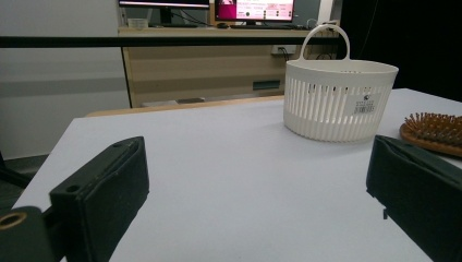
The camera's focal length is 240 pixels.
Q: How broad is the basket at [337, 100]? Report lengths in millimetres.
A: 151 mm
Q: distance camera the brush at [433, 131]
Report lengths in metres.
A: 0.331 m
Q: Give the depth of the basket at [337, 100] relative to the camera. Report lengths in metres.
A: 0.312 m
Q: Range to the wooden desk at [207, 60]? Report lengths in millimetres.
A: 1476 mm
